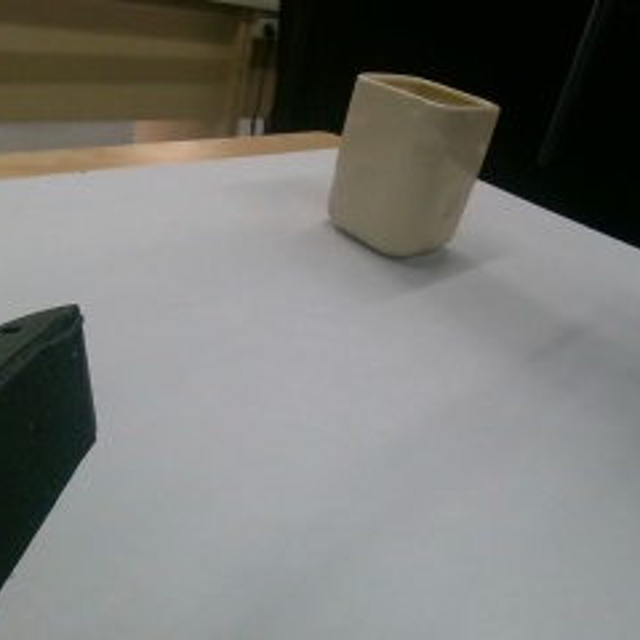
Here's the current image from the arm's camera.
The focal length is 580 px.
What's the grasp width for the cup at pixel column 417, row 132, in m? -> That'd be about 0.097 metres.
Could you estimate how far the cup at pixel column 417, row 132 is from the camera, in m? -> That's 0.363 metres.
